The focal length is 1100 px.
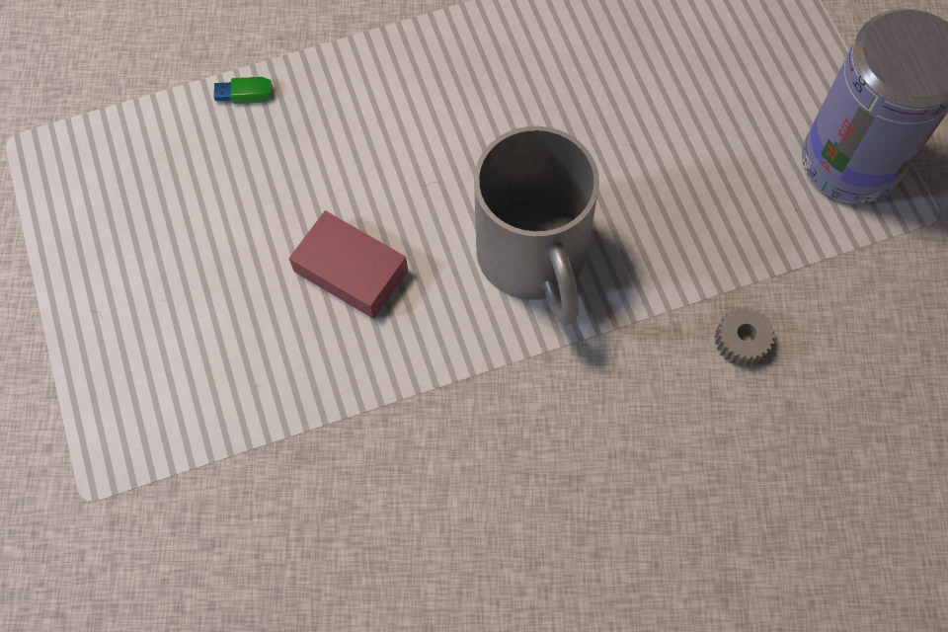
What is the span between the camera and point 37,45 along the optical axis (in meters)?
0.779

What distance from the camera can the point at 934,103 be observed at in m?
0.610

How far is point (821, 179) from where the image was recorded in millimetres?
711

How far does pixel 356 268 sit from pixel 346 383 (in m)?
0.072

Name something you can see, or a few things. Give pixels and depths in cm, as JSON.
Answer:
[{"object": "gear", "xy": [752, 329], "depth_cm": 67.8}, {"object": "plug", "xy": [244, 90], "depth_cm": 74.9}]

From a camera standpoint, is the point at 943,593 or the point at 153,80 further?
the point at 153,80

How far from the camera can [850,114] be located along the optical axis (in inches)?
25.42

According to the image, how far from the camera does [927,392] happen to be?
67.2 centimetres

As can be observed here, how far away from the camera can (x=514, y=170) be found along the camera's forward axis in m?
0.679

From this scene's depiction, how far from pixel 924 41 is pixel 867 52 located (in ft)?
0.111

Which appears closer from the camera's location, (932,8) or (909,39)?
(909,39)

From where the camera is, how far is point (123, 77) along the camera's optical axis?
767 millimetres

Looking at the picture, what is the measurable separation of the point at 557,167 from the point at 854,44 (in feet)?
0.599

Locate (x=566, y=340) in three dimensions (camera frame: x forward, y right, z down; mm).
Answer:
(688, 58, 15)

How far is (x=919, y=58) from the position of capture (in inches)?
24.31

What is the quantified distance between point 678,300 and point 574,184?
10.1cm

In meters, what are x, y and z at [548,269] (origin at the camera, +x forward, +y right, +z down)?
(0.658, 0.044, -0.028)

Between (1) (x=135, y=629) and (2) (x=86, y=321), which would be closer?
(1) (x=135, y=629)
